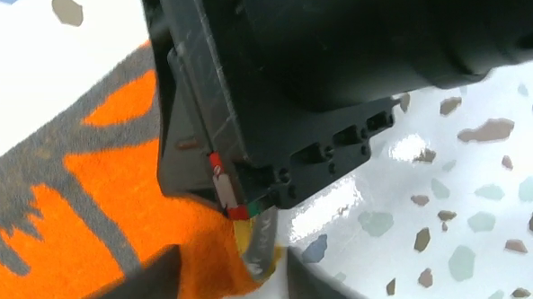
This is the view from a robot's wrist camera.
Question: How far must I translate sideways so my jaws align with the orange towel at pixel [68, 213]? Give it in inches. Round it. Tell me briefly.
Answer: Approximately 3 in left.

